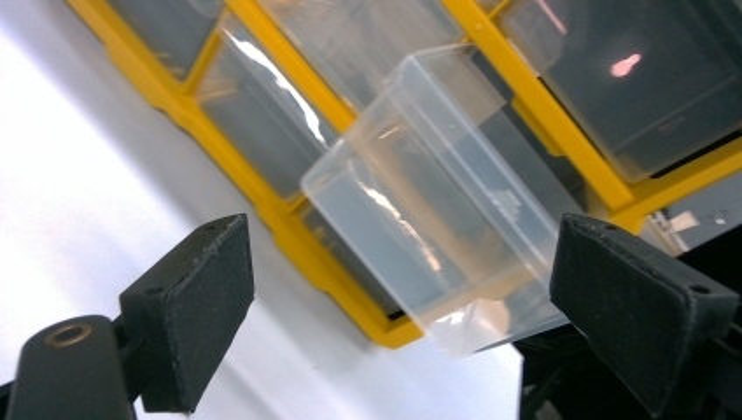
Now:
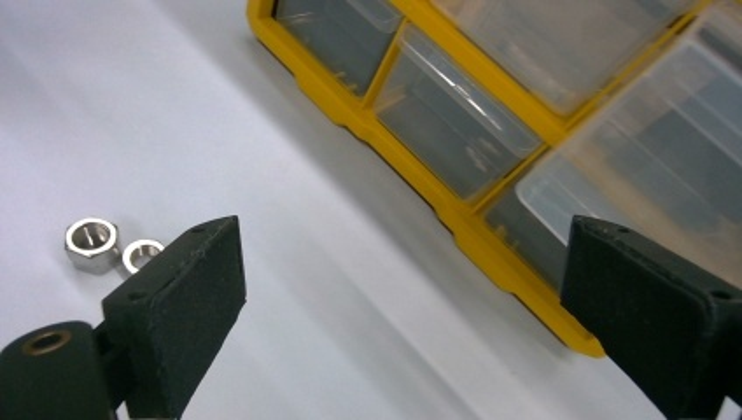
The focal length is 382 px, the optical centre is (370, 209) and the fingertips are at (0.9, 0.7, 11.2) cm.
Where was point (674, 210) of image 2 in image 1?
[448, 215]
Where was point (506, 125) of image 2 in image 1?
[319, 128]
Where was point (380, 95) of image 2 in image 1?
[203, 83]
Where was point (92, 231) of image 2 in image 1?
out of view
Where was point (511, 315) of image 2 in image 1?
[323, 313]
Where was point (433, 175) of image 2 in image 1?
[255, 173]
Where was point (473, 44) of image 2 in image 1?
[290, 44]
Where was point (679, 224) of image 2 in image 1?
[453, 227]
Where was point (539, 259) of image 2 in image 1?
[352, 260]
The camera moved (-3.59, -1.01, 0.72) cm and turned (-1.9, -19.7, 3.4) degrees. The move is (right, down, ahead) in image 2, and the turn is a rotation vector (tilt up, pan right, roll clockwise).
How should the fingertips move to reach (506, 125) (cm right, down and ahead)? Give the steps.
In image 1: (319, 128)
Lens distortion: small
With the camera's turn undone = (319, 128) rotated by (1.9, 19.7, -3.4) degrees = (447, 113)
Shift in x = 447 - 506 = -59 px
Pixels from centre = 447 - 370 = 77 px
Depth = (focal length * move right - pixels from centre * move ahead) / shift = (382 * (-3.59) - 77 * 0.72) / (-59) = (-1371.38 - 55.44) / (-59) = -1426.82 / (-59) = 24.2 cm
Right of the camera = (x - centre x) * depth / focal length = (506 - 370) * 24.2 / 382 = 8.6 cm
Down from the camera = (y - centre y) * depth / focal length = (125 - 209) * 24.2 / 382 = -5.3 cm
Offset = (right, down, depth) - fingertips = (8.6, -5.3, 24.2) - (0.9, 0.7, 11.2) = (7.7, -6.0, 13.0) cm
Between the fingers? no
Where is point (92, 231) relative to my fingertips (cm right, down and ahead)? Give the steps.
In image 1: out of view, so can't triangulate
Depth ≈ 19.5 cm
Right of the camera ≈ -14.4 cm
Down from the camera ≈ 1.1 cm
Offset = (right, down, depth) - fingertips = (-14.4, 1.1, 19.5) - (0.9, 0.7, 11.2) = (-15.3, 0.4, 8.3) cm
Between the fingers? no
